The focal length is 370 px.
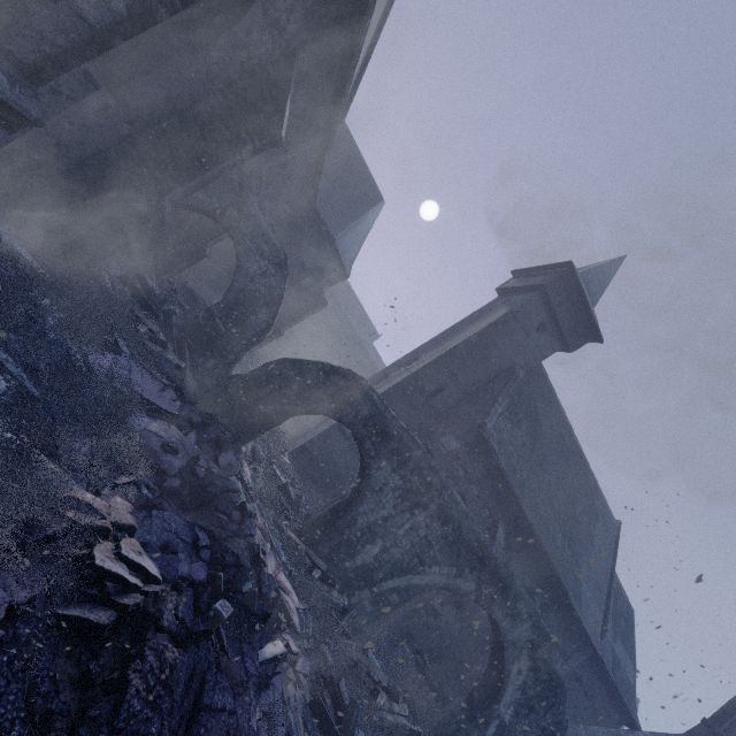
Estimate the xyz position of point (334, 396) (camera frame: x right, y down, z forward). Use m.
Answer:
(-0.87, 0.72, 9.41)

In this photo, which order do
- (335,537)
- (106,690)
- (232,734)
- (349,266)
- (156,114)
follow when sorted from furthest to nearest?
(349,266) → (335,537) → (156,114) → (232,734) → (106,690)

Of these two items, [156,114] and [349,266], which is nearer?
[156,114]

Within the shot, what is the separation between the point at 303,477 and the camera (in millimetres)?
15680

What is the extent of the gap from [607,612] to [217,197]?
981 inches

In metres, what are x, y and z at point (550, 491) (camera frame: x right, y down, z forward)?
(8.58, 5.82, 17.33)

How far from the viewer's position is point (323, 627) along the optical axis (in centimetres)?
805

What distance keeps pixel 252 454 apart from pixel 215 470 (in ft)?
15.6

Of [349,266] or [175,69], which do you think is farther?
[349,266]

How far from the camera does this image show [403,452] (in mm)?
9828

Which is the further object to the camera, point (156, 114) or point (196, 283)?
point (196, 283)

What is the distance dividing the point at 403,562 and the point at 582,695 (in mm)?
16761

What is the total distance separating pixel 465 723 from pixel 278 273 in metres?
14.1

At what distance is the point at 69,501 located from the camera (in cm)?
379

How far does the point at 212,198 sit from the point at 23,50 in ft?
23.0

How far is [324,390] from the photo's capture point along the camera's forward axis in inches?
369

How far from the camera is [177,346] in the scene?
31.8 feet

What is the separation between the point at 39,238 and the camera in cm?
620

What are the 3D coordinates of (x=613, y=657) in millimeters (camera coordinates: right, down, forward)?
(12687, 14945, 19016)

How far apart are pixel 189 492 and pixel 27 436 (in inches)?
98.2

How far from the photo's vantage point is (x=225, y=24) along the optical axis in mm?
5707

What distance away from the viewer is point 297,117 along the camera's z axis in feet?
31.5

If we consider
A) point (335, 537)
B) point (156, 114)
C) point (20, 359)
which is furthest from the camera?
point (335, 537)
